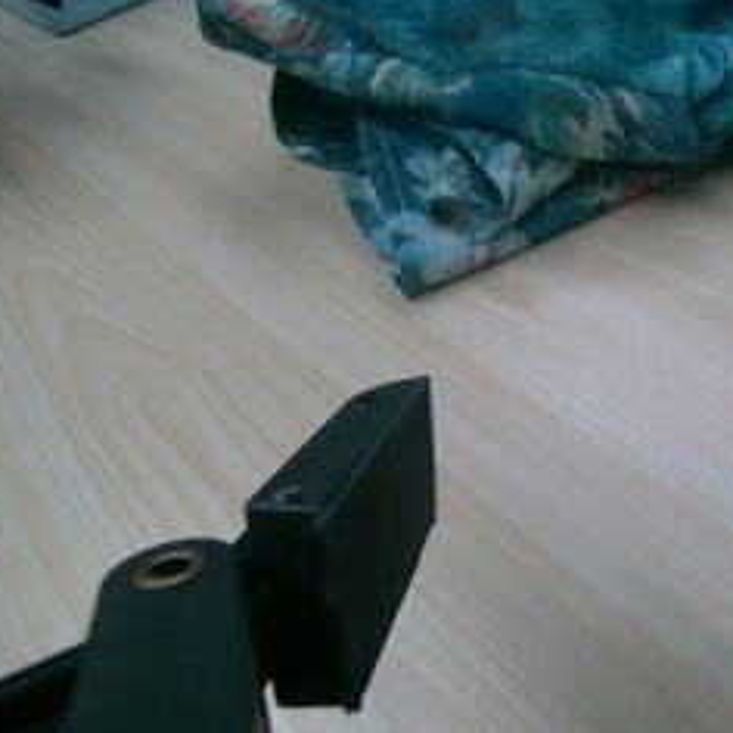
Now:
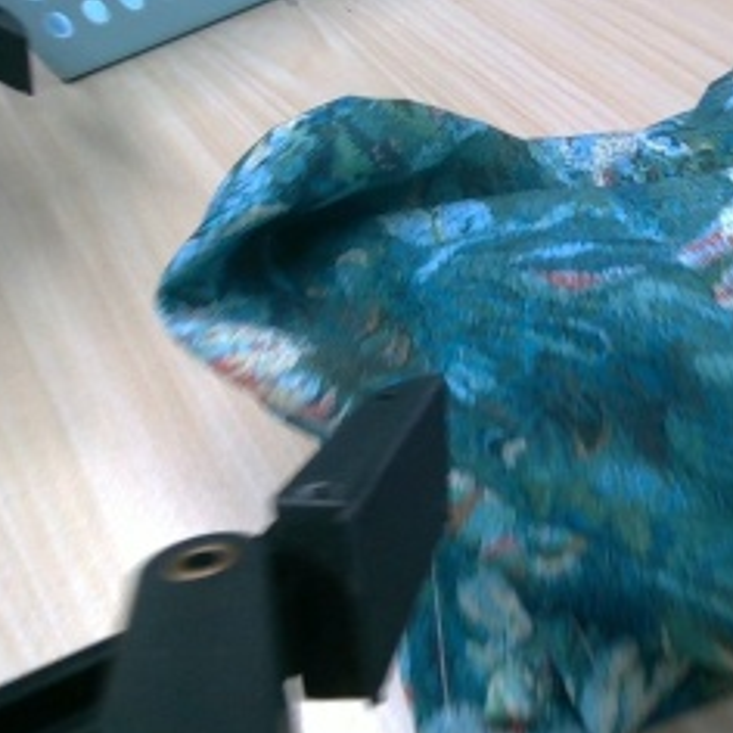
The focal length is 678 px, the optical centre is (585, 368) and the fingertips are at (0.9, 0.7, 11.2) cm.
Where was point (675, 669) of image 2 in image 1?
[556, 174]
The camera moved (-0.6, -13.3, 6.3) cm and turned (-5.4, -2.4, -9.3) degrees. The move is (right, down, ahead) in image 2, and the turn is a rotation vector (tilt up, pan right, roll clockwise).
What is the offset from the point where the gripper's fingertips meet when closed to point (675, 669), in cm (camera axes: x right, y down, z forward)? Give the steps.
In image 1: (556, 174)
Lens distortion: small
Without the rotation = (556, 174) rotated by (5.4, 2.4, 9.3) degrees = (622, 103)
Shift in y = 103 − 669 = -566 px
Pixels from centre = 103 − 368 = -265 px
Depth = (focal length × move down − pixels from centre × move ahead) ÷ shift = (678 × (-13.3) − (-265) × 6.3) ÷ (-566) = (-9017.4 − (-1669.5)) ÷ (-566) = -7347.9 ÷ (-566) = 13.0 cm
Right of the camera = (x − centre x) × depth ÷ focal length = (675 − 585) × 13.0 ÷ 678 = 1.7 cm
Down from the camera = (y − centre y) × depth ÷ focal length = (669 − 368) × 13.0 ÷ 678 = 5.8 cm
Offset = (right, down, depth) − fingertips = (1.7, 5.8, 13.0) − (0.9, 0.7, 11.2) = (0.8, 5.1, 1.8) cm
Between the fingers? no
